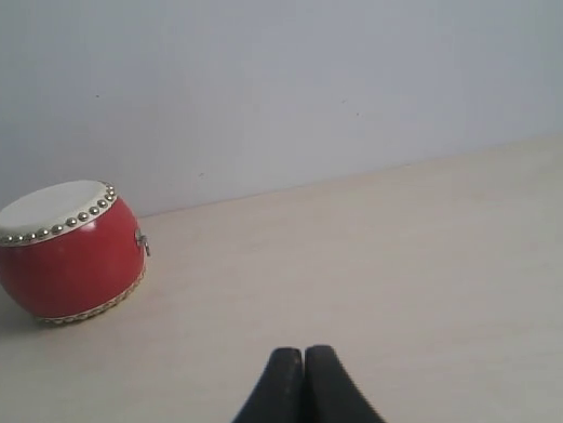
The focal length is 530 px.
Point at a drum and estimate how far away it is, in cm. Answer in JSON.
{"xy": [69, 248], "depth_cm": 47.8}
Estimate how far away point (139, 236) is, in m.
0.541
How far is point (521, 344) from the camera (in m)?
0.384
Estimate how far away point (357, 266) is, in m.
0.509
